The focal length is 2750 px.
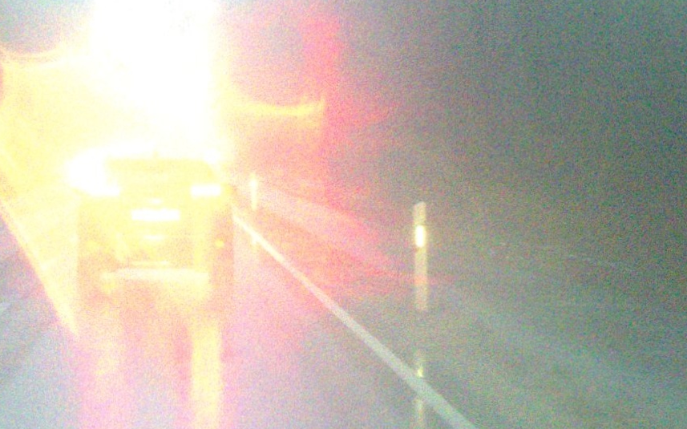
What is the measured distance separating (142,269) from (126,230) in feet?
1.50

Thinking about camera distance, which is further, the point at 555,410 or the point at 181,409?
the point at 181,409

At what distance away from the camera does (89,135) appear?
29.3m

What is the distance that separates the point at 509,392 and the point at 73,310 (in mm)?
11858

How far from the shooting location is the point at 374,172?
2709cm

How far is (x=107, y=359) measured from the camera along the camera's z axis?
2937 cm

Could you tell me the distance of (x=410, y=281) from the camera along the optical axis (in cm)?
2701

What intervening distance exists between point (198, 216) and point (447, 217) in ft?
11.5

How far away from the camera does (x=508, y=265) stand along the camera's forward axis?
27026mm

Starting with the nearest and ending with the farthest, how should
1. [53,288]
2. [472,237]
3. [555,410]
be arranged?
[555,410] → [472,237] → [53,288]

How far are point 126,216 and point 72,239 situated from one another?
0.65 metres

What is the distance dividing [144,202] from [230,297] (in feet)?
4.52

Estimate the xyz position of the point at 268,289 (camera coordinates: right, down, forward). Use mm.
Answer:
(-793, 801, 29370)

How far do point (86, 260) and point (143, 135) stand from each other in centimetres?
147

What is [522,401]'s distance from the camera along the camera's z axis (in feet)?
58.0

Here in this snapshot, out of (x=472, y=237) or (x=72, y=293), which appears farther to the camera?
(x=72, y=293)

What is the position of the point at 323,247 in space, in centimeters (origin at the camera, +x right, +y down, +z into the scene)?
(-22, 35, 2957)

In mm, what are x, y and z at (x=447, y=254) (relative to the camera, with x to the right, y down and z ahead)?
(1019, 391, 26987)

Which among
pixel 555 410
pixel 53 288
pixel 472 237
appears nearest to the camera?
pixel 555 410

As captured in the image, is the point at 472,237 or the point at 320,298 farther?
the point at 320,298

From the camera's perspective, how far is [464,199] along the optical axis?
2698cm

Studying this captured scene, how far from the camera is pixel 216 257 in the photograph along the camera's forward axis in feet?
96.8

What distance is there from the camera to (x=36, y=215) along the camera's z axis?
2935 centimetres
